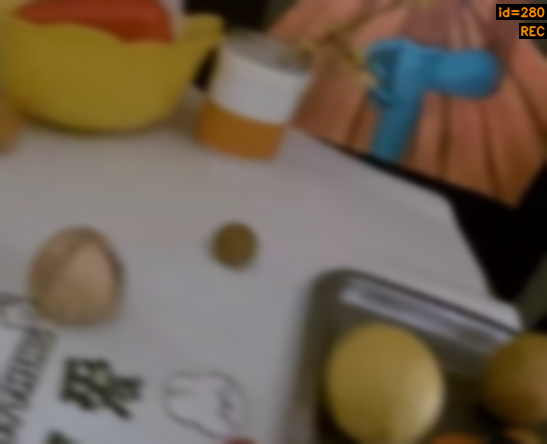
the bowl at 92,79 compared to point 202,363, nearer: Point 202,363.
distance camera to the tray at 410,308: 36 centimeters.
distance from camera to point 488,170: 99 centimeters.
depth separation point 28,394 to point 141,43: 17 centimeters.
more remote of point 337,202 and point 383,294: Point 337,202.
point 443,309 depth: 36 centimeters.
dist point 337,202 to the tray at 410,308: 15 centimeters.
